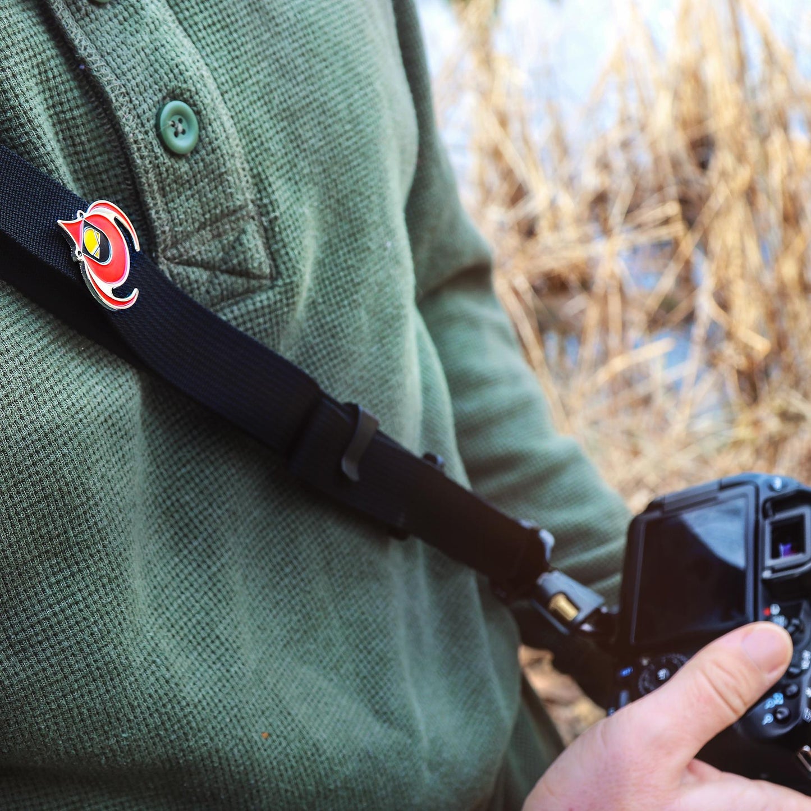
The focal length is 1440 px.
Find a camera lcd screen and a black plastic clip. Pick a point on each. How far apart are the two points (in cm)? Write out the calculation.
Camera lcd screen: pixel (693, 572), depth ≈ 46.5 cm
Black plastic clip: pixel (358, 443), depth ≈ 43.4 cm
Offset across the image ≈ 11.5 cm
Depth offset = 46.5 - 43.4 = 3.1 cm
Straight-line distance = √(offset across the image² + depth offset²) = √(11.5² + 3.1²) = 11.9 cm
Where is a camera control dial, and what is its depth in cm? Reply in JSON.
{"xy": [659, 670], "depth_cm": 45.0}
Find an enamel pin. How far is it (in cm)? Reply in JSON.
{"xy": [103, 251], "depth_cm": 37.5}
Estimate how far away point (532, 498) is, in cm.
54.0
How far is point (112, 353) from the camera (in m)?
0.383
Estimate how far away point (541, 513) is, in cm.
53.9
